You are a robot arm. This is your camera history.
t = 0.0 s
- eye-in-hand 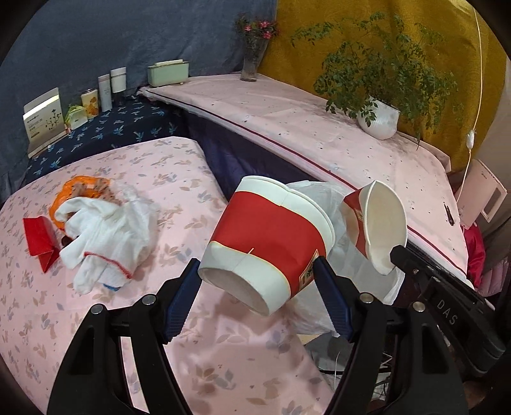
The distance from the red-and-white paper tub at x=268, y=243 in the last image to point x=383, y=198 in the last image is 122 mm.
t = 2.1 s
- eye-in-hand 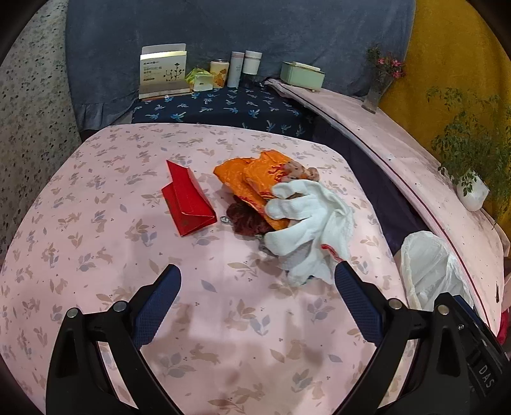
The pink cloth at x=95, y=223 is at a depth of 209 mm.
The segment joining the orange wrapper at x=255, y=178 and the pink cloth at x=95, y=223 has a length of 234 mm.
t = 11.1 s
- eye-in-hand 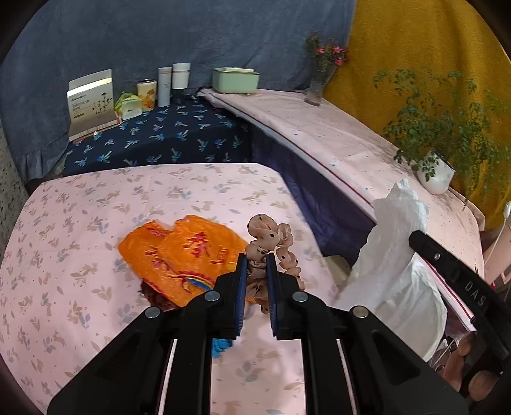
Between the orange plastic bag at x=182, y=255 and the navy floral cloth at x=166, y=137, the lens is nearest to the orange plastic bag.
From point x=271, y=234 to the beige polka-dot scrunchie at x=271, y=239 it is 4 mm.
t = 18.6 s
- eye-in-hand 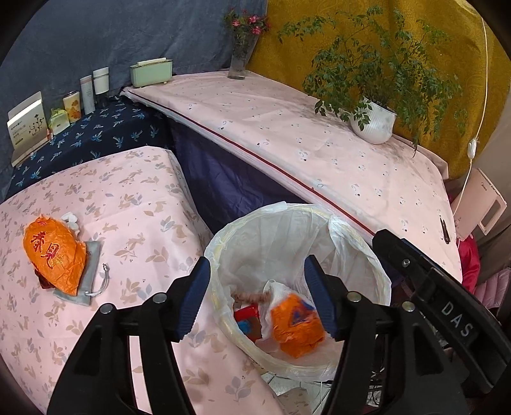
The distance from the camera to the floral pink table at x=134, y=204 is 275 mm.
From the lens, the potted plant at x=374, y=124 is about 509 mm away.
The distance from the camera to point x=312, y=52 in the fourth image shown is 701 mm.
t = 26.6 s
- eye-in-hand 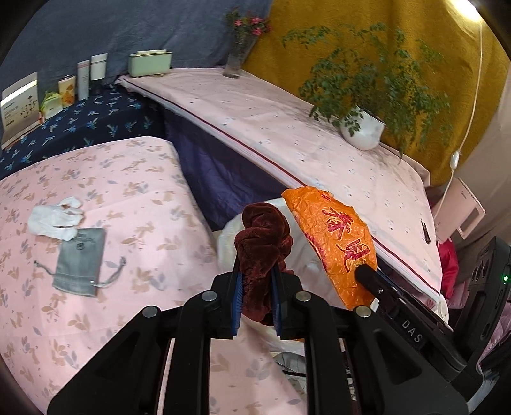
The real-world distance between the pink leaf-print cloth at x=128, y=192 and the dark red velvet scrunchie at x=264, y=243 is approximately 267 mm.
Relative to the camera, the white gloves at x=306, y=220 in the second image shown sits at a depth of 195 mm.
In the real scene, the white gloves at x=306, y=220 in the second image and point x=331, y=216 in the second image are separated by 29 mm, point to point.
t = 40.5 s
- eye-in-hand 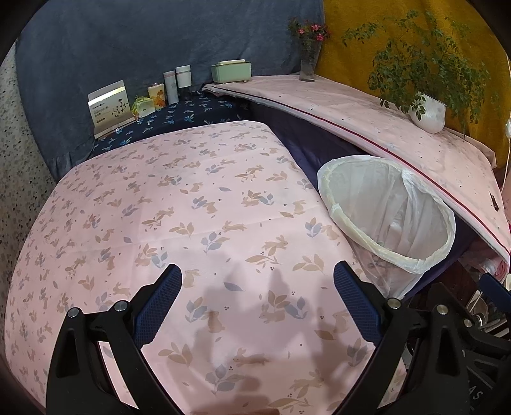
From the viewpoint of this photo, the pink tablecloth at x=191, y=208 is 273 mm away.
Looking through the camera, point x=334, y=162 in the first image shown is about 377 mm away.
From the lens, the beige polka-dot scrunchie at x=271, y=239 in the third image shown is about 123 mm away.
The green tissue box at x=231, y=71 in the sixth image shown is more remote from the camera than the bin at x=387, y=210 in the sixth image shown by 437 mm.
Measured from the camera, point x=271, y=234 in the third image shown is 125 mm away.
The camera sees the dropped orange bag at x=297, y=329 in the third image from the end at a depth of 275 mm.
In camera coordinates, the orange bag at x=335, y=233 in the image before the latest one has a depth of 184 mm.
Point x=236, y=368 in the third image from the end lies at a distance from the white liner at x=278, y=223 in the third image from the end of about 232 mm.
